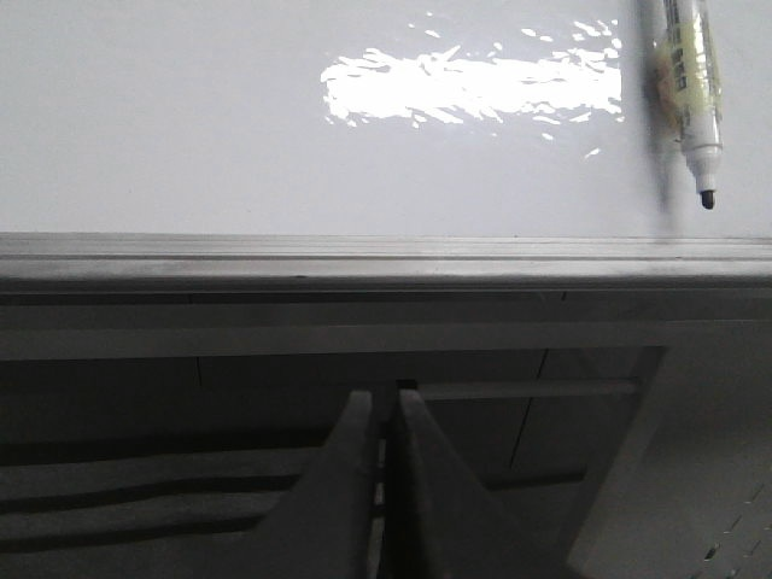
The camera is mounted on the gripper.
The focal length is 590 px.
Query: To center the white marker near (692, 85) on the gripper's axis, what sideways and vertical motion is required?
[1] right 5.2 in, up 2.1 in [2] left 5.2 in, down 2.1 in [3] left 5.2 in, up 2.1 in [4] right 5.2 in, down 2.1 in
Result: 1
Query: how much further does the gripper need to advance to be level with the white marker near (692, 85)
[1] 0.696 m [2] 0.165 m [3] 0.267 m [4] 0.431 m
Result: 2
